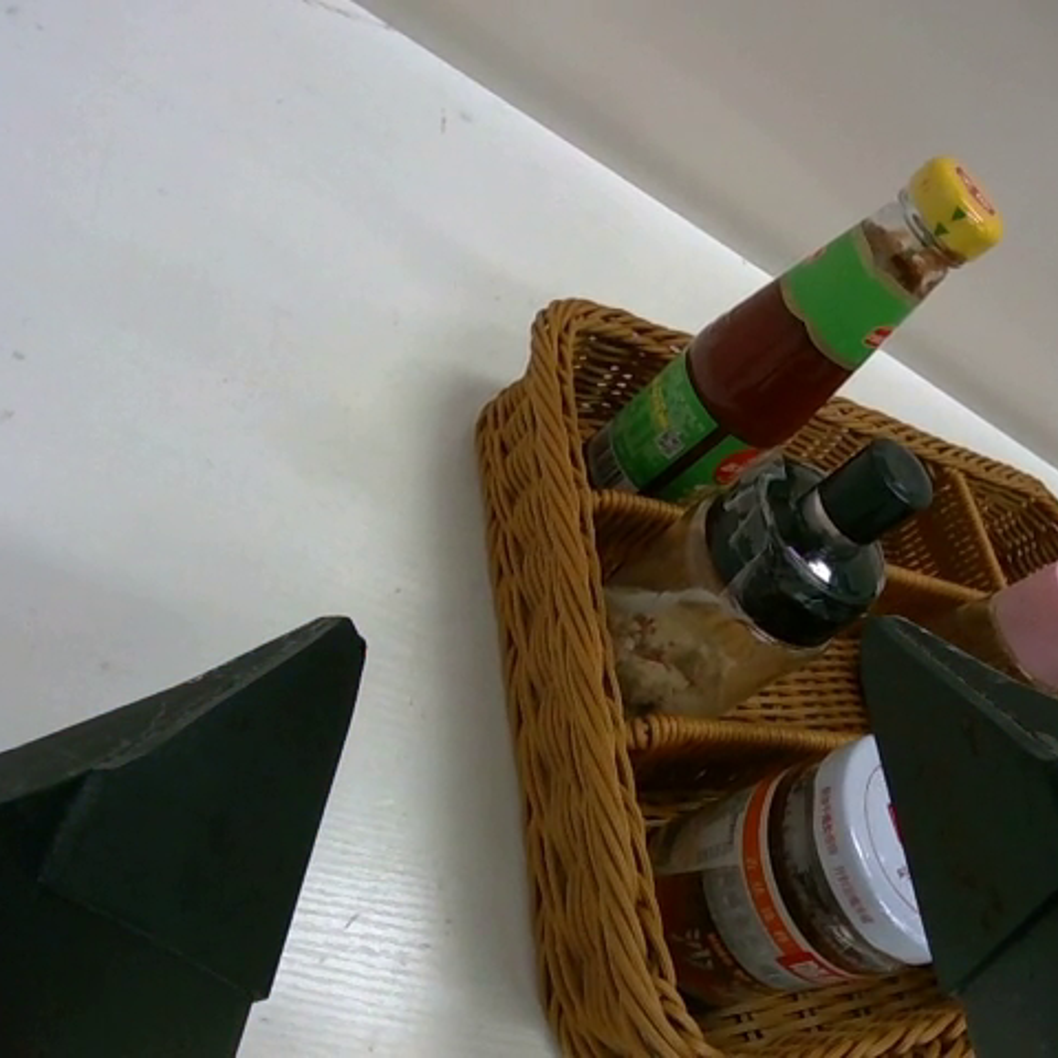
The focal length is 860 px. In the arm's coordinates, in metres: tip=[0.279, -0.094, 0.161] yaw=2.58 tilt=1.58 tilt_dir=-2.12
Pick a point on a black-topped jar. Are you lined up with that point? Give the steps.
Black-topped jar: pixel (774, 563)
Where the gripper would land if it went straight down: (314, 878)
Error right in the picture ≈ 0.077 m
Error up in the picture ≈ 0.073 m
Picture right, in the arm's axes = (cos(yaw), sin(yaw)) = (cos(2.58), sin(2.58)) = (-0.846, 0.533)
Picture up, in the arm's axes = (-sin(yaw), cos(yaw)) = (-0.533, -0.846)
Move = error right × picture right + error up × picture up = 0.077 × (-0.846, 0.533) + 0.073 × (-0.533, -0.846) = (-0.104, -0.021) m
Goal = tip + move = (0.279, -0.094) + (-0.104, -0.021) = (0.175, -0.115) m
Distance to move = √((-0.104)² + (-0.021)²) = 0.106 m
Lined up (within 0.02 m)? 0.106 ≥ 0.02, so no
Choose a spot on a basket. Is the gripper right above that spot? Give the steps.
Basket: pixel (602, 776)
Where the gripper would land if it went straight down: (314, 878)
Error right in the picture ≈ 0.055 m
Error up in the picture ≈ 0.022 m
Picture right, in the arm's axes = (cos(yaw), sin(yaw)) = (cos(2.58), sin(2.58)) = (-0.846, 0.533)
Picture up, in the arm's axes = (-sin(yaw), cos(yaw)) = (-0.533, -0.846)
Move = error right × picture right + error up × picture up = 0.055 × (-0.846, 0.533) + 0.022 × (-0.533, -0.846) = (-0.058, 0.011) m
Goal = tip + move = (0.279, -0.094) + (-0.058, 0.011) = (0.221, -0.083) m
Distance to move = √((-0.058)² + 0.011²) = 0.059 m
Lined up (within 0.02 m)? 0.059 ≥ 0.02, so no
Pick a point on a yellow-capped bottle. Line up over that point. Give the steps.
Yellow-capped bottle: pixel (765, 364)
Where the gripper would land if it went straight down: (314, 878)
Error right in the picture ≈ 0.076 m
Error up in the picture ≈ 0.154 m
Picture right, in the arm's axes = (cos(yaw), sin(yaw)) = (cos(2.58), sin(2.58)) = (-0.846, 0.533)
Picture up, in the arm's axes = (-sin(yaw), cos(yaw)) = (-0.533, -0.846)
Move = error right × picture right + error up × picture up = 0.076 × (-0.846, 0.533) + 0.154 × (-0.533, -0.846) = (-0.146, -0.090) m
Goal = tip + move = (0.279, -0.094) + (-0.146, -0.090) = (0.133, -0.184) m
Distance to move = √((-0.146)² + (-0.090)²) = 0.172 m
Lined up to begin with (within 0.02 m)? 0.172 ≥ 0.02, so no
